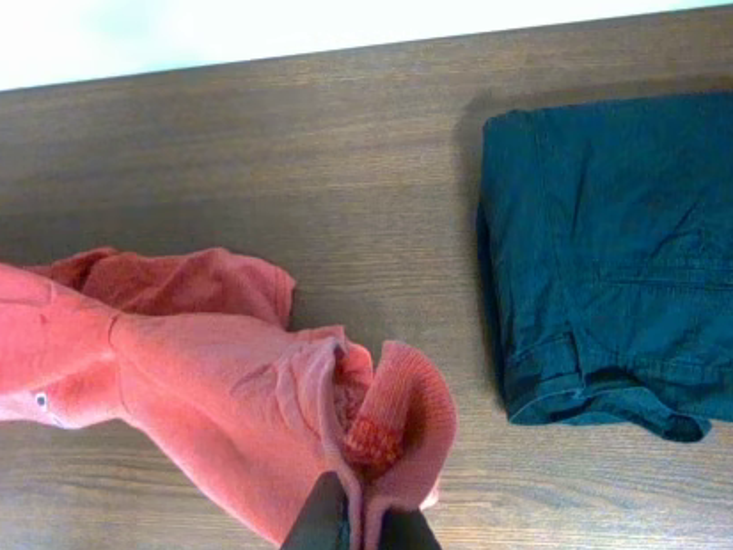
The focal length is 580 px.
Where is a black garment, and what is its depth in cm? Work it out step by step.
Position in the image: (701, 259)
Opposite edges: (686, 97), (721, 418)
Size in the image = √((721 − 686)² + (418 − 97)²) = 323 px
Physical size ≈ 24.7 cm
Distance from the camera = focal length × physical size ÷ size in the image = 580 × 24.7 ÷ 323 = 44.4 cm
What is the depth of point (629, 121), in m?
0.450
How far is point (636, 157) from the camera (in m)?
0.441
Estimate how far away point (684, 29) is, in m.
0.514
